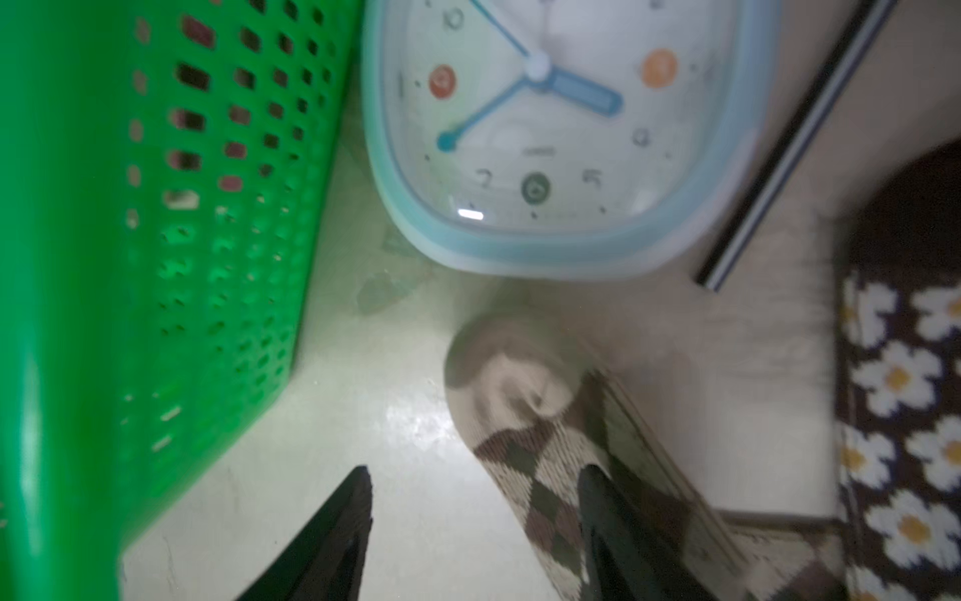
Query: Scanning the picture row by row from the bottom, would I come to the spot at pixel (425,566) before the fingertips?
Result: yes
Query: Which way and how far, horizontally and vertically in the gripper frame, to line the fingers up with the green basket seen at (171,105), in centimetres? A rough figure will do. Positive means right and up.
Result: [-6, 9]
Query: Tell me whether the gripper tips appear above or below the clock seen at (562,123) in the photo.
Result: below
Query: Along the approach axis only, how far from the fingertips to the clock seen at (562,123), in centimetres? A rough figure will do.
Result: 3
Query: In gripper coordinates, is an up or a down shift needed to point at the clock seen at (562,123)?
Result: up
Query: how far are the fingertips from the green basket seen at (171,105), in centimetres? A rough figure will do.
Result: 11
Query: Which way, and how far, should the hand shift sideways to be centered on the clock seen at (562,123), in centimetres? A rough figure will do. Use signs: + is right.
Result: 2
